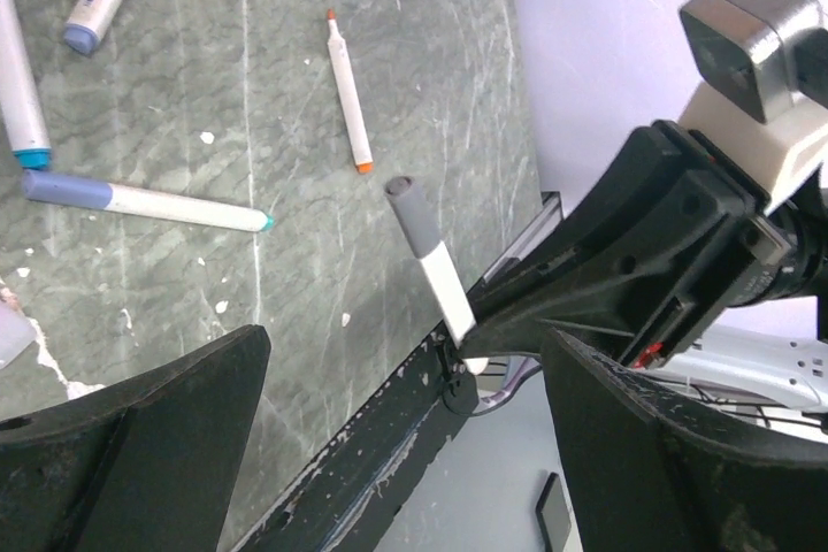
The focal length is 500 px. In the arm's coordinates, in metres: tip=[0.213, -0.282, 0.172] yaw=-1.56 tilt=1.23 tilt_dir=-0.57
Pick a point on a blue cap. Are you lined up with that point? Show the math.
Blue cap: pixel (81, 37)
Going straight down, the gripper lands at: (125, 315)
Offset right in the image: about -0.028 m
Offset up in the image: about 0.121 m
Image right, in the arm's axes = (cos(yaw), sin(yaw)) = (cos(-1.56), sin(-1.56)) = (0.011, -1.000)
Image up, in the arm's axes = (-sin(yaw), cos(yaw)) = (1.000, 0.011)
Move = offset right * image right + offset up * image up = -0.028 * (0.011, -1.000) + 0.121 * (1.000, 0.011) = (0.121, 0.029) m
Target = tip + move = (0.213, -0.282) + (0.121, 0.029) = (0.334, -0.253) m
Distance to move = sqrt(0.121^2 + 0.029^2) = 0.124 m
Lined up (within 0.02 m)? 0.124 >= 0.02, so no
